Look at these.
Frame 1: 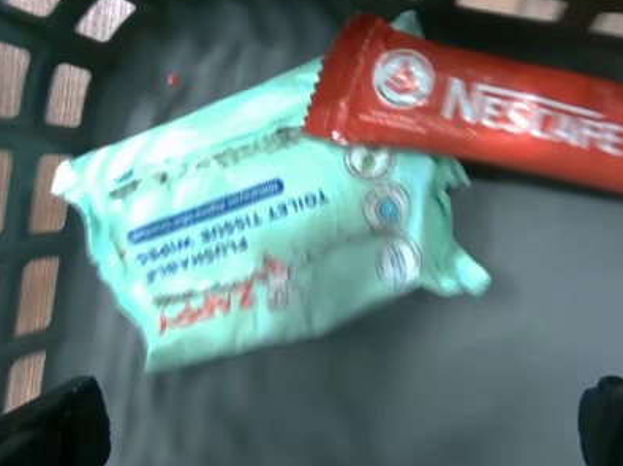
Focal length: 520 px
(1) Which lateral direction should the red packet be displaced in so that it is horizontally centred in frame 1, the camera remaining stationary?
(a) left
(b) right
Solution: (a) left
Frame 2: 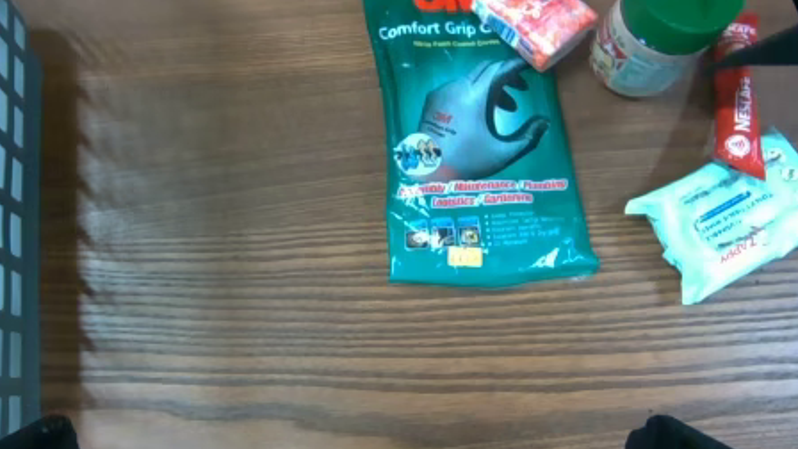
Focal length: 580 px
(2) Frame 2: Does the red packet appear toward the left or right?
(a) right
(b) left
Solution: (a) right
